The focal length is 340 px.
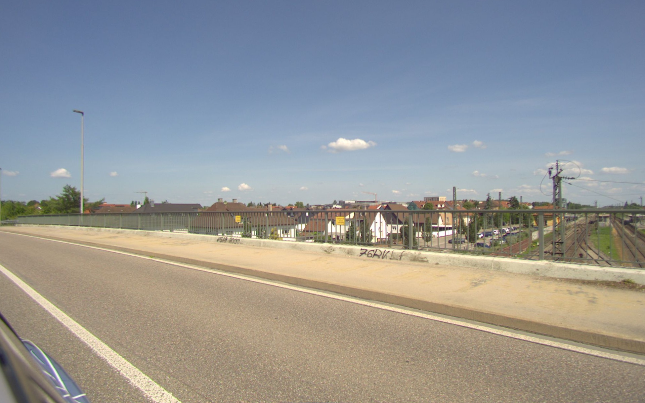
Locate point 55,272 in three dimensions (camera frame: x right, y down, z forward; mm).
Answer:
(-6253, 1666, 8015)

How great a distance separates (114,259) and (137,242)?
3808mm

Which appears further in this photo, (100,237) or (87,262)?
(100,237)

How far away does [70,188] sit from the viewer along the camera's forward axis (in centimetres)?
3692

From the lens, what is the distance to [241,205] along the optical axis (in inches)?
2402

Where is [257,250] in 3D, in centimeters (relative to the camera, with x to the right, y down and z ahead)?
(-183, 147, 1016)

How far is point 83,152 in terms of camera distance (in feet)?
80.8

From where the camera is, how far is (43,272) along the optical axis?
802cm

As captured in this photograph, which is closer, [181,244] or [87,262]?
[87,262]

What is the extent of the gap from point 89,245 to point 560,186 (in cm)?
2501

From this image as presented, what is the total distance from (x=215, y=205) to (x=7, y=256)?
46.1m

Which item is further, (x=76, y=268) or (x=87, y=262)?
(x=87, y=262)

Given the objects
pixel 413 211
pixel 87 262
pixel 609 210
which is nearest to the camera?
pixel 609 210

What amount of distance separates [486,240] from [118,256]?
1040 cm

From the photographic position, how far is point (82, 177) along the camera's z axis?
24.6m

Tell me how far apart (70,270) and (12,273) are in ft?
3.92

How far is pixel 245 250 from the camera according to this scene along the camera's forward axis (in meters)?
10.4

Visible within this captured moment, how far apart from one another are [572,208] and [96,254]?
13.2 metres

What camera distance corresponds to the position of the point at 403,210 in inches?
304

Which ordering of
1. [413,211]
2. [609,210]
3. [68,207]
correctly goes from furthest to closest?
[68,207] → [413,211] → [609,210]

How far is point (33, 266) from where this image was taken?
29.8 ft

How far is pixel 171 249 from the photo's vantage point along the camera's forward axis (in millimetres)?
11023

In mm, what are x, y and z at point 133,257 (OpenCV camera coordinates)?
(-5721, 1734, 10427)
